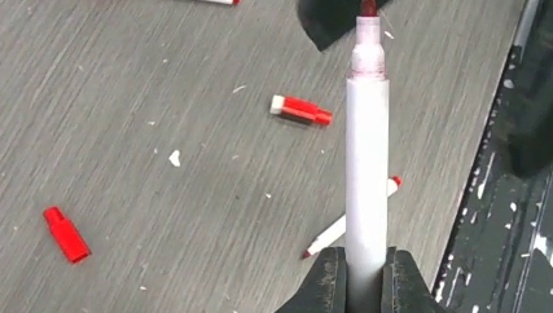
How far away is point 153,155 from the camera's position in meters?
0.37

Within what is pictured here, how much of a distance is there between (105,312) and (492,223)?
0.867 feet

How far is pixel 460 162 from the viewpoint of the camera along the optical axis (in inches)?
15.80

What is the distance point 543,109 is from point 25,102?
34.5 centimetres

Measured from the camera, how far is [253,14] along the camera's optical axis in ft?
1.35

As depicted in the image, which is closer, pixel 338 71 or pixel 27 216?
pixel 27 216

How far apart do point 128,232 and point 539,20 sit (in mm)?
366

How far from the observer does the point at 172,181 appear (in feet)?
1.20

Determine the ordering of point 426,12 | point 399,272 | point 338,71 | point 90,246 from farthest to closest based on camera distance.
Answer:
1. point 426,12
2. point 338,71
3. point 90,246
4. point 399,272

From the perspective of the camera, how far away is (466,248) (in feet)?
1.25

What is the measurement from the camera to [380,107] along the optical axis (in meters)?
0.12

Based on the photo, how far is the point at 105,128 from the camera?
14.53 inches

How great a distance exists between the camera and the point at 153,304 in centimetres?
34.0

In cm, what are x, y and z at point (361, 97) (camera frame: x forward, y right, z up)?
(11.4, 1.8, 1.2)

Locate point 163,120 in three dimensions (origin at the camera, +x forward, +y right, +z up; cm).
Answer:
(37.7, -7.0, 2.2)

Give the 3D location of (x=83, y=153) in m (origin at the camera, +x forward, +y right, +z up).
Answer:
(0.362, -0.114, 0.001)

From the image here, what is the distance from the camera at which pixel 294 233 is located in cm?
36.6

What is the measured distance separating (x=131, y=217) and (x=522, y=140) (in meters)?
0.30

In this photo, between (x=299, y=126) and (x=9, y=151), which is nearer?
(x=9, y=151)

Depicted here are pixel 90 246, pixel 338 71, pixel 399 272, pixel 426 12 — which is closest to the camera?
pixel 399 272

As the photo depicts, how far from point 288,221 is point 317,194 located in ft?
0.09

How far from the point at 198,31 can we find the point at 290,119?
86mm

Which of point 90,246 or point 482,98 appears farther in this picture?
point 482,98
